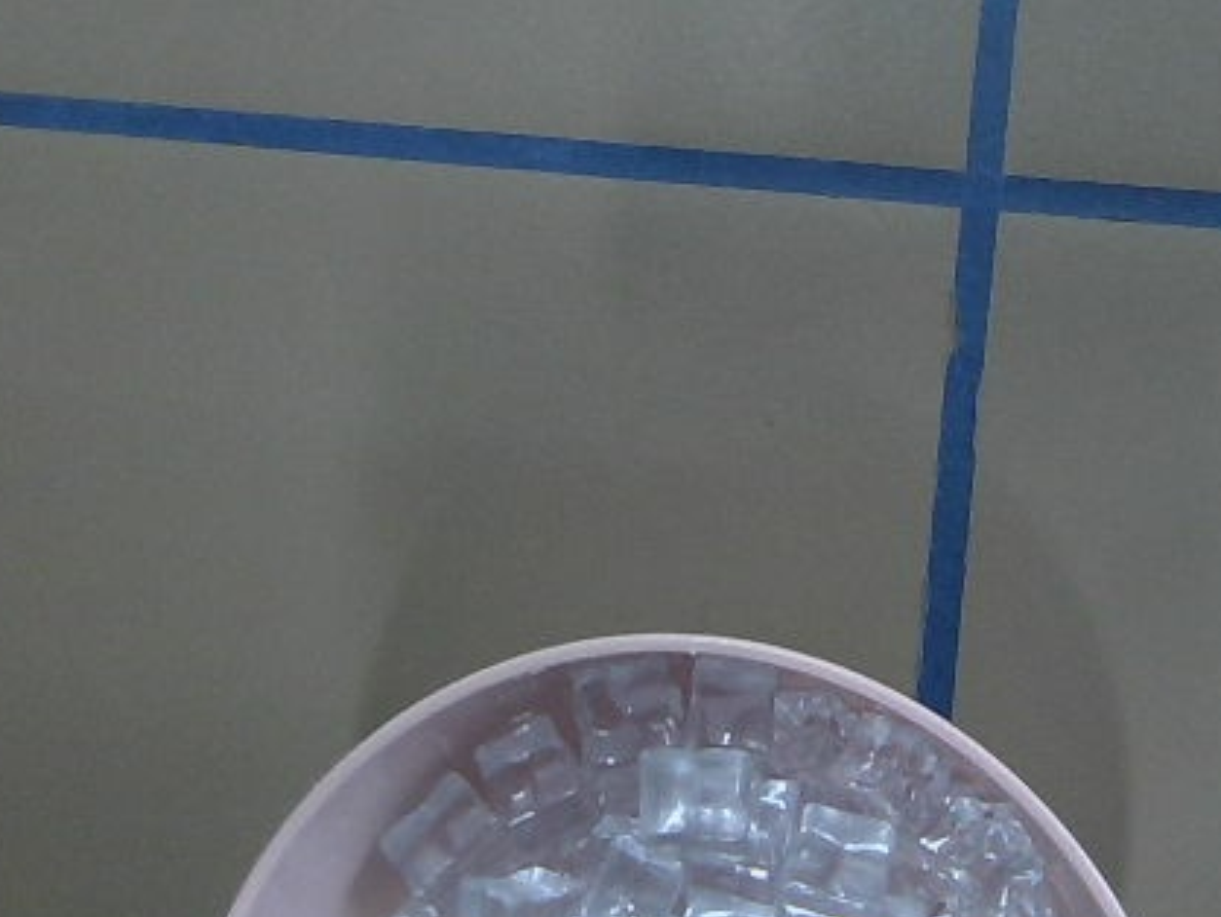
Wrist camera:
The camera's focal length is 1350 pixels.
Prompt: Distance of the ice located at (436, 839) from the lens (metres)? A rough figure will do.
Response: 0.32 m.

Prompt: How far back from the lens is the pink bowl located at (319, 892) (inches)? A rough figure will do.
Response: 12 in.

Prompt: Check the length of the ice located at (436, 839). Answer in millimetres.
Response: 24 mm.

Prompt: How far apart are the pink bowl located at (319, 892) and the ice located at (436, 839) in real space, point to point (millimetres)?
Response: 29 mm.

